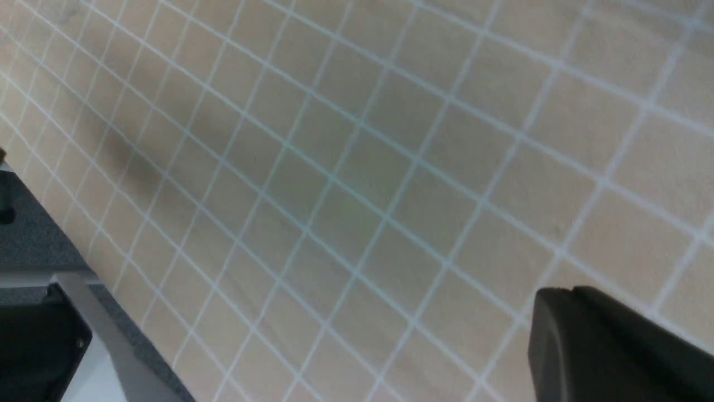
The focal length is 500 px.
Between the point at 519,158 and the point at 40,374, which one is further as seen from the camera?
the point at 40,374

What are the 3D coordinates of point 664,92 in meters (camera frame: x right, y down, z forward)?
(0.147, -0.058, 0.252)

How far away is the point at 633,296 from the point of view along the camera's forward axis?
251 millimetres

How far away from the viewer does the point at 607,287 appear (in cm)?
25.8

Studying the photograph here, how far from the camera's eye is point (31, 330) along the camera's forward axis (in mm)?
407

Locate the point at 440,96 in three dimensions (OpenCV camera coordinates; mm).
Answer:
(45, -70, 313)

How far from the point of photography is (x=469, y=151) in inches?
11.83

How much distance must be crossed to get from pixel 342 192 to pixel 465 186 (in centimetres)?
8.7

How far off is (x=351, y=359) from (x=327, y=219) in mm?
94

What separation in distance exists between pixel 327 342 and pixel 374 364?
1.50 inches

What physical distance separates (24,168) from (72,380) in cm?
26.7

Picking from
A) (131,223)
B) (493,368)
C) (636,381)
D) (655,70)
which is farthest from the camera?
(131,223)

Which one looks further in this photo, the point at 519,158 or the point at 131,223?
the point at 131,223

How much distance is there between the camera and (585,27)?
27.3 cm

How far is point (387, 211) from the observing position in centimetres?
32.5

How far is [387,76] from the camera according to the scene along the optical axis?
334mm

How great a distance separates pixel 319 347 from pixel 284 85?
0.192 meters

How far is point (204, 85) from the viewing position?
1.384 feet

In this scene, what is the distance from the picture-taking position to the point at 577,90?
0.273m

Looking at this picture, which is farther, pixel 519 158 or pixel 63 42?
pixel 63 42

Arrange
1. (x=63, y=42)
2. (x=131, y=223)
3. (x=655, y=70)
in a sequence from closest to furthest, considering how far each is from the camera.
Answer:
(x=655, y=70) < (x=131, y=223) < (x=63, y=42)

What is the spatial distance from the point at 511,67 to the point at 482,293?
0.131 m

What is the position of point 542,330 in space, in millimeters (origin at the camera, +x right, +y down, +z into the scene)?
(34, 24, 99)
